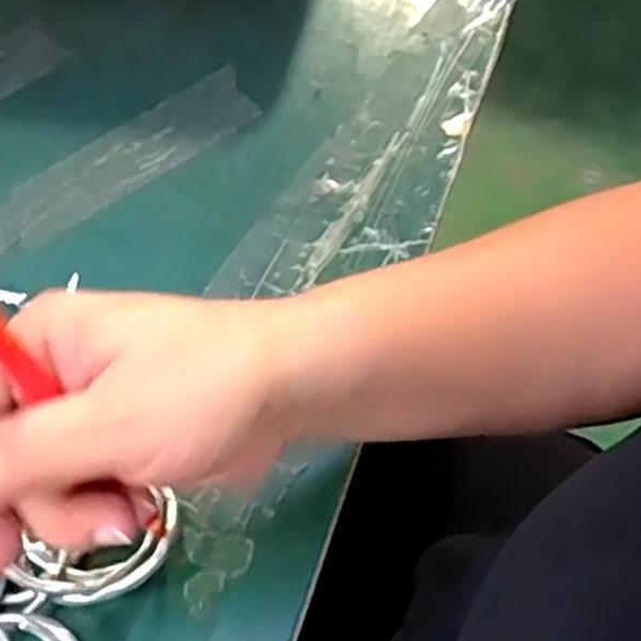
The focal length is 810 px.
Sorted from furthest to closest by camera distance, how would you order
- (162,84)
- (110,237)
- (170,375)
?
(162,84), (110,237), (170,375)

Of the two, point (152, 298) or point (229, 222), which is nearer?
point (152, 298)

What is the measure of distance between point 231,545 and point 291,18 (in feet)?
0.989

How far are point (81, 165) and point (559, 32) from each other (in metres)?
1.248

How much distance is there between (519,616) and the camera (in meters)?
0.236

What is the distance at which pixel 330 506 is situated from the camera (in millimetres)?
352

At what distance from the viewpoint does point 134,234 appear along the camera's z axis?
1.333 feet

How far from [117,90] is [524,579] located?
0.342 metres

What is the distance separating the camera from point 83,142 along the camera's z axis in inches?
17.16

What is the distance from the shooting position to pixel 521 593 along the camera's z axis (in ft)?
0.798

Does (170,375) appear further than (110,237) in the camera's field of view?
No

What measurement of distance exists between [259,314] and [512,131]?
112.0 cm

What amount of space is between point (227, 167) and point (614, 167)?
1081 millimetres

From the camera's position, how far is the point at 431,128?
0.444 meters

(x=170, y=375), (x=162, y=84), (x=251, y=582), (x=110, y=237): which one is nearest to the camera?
(x=170, y=375)

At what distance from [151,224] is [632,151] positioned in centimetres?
114.4

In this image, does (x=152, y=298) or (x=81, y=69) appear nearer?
(x=152, y=298)

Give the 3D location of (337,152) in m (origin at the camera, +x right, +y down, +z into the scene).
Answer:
(0.009, -0.091, 0.439)

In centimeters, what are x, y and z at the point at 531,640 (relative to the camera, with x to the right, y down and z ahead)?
(5.6, 8.4, 22.2)

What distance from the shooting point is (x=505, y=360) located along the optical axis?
28.7cm

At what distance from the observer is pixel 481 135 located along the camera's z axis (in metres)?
1.265

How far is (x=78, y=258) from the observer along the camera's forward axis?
1.313 ft

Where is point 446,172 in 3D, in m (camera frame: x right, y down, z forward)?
(0.067, -0.079, 0.433)
